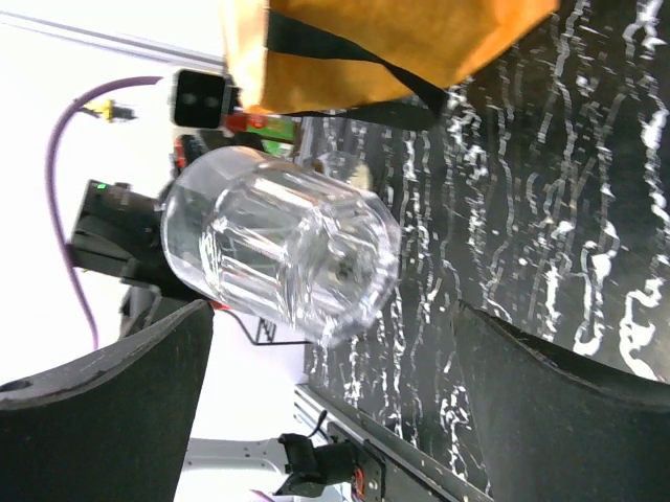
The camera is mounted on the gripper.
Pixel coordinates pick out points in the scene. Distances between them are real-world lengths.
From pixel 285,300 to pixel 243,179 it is 0.057 m.
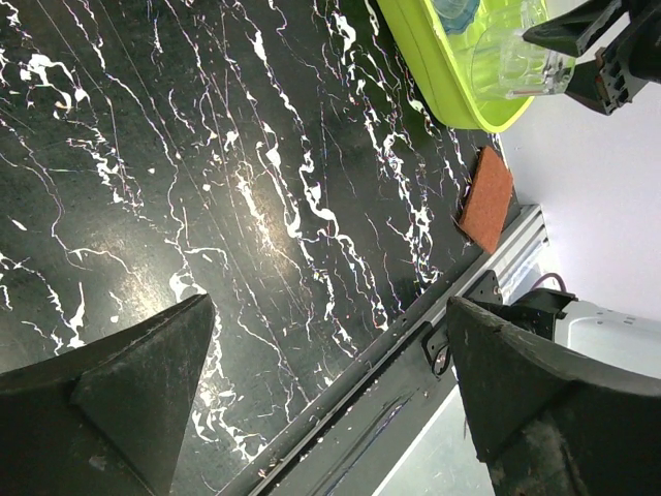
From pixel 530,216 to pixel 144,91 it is 0.682 m.
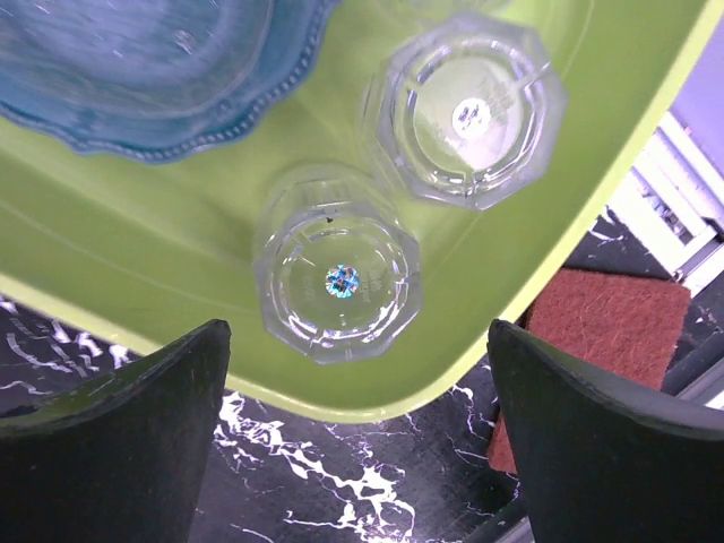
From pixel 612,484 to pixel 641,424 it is 0.015 m.
